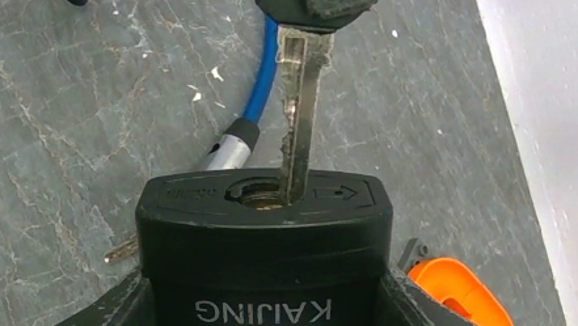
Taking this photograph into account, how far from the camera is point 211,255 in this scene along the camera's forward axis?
0.118 meters

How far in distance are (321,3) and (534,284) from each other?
1.756ft

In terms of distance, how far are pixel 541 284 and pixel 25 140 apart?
0.495 meters

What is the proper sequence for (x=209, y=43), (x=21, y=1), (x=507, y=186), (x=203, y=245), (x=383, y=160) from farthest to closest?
(x=507, y=186), (x=383, y=160), (x=209, y=43), (x=21, y=1), (x=203, y=245)

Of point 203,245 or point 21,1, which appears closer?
point 203,245

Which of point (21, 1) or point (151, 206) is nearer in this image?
point (151, 206)

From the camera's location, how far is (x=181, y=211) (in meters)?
0.121

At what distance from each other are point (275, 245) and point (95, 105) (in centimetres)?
25.1

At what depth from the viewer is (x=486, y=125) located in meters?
0.578

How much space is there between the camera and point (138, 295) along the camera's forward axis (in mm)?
114

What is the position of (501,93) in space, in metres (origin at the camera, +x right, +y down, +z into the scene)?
(0.224, -0.072, 0.610)

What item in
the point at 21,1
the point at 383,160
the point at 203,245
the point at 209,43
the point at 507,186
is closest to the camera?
the point at 203,245

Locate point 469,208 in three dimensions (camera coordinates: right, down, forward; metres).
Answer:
(0.168, 0.043, 0.528)

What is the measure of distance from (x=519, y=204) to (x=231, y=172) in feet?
1.672

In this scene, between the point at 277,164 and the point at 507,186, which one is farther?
the point at 507,186

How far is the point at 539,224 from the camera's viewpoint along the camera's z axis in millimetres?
593

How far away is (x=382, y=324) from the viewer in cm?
12.4

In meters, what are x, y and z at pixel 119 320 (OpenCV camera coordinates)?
(-0.030, 0.028, 0.099)

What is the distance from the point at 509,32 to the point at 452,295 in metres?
0.329

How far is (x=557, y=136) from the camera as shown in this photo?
60.1 centimetres

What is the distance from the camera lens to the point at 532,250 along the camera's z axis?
1.876ft

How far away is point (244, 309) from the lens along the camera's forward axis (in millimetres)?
123

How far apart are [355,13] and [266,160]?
296 millimetres
